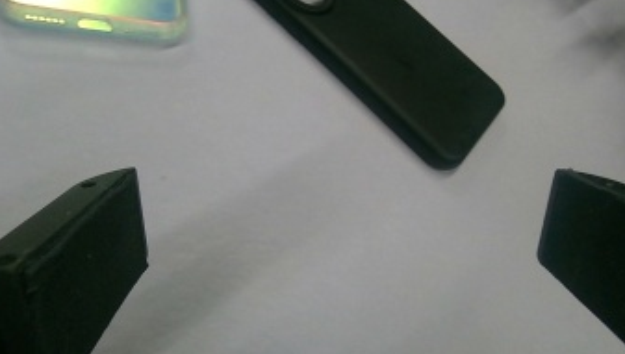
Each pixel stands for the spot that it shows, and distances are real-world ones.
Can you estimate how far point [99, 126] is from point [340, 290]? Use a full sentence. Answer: Measured in 3D, the distance from point [340, 290] to point [99, 126] is 110 millimeters.
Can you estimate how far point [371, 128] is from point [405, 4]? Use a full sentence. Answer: Measured in 3D, the distance from point [405, 4] to point [371, 128] is 89 millimeters.
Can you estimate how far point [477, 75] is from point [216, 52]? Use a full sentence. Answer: Measured in 3D, the distance from point [216, 52] to point [477, 75] is 145 millimeters.
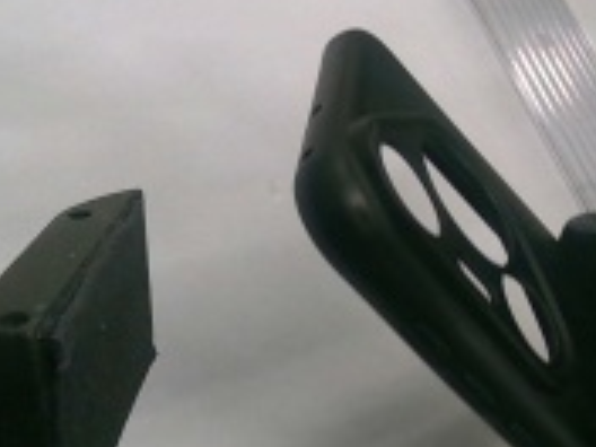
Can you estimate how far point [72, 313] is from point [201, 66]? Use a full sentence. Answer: Measured in 3D, the distance from point [201, 66] to point [72, 313] is 192 millimeters.
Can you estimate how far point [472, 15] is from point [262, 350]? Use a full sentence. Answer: Measured in 3D, the distance from point [262, 350] to point [472, 15] is 225 millimeters.
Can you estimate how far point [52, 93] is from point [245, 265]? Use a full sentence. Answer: Measured in 3D, the distance from point [245, 265] to point [52, 93] is 77 millimeters.
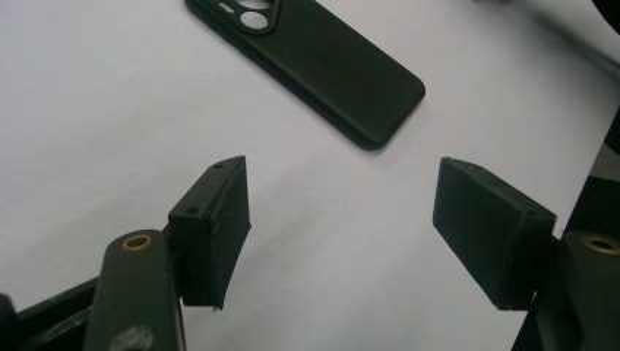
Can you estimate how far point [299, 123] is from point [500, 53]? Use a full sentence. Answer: Measured in 3D, the distance from point [500, 53] to point [299, 123] is 222 millimeters.
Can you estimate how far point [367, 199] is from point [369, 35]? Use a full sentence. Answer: Measured in 3D, the distance from point [369, 35] to point [367, 199] is 142 millimeters.
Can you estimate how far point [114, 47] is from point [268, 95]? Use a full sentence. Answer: Measured in 3D, the distance from point [268, 95] to point [114, 47] is 89 millimeters.
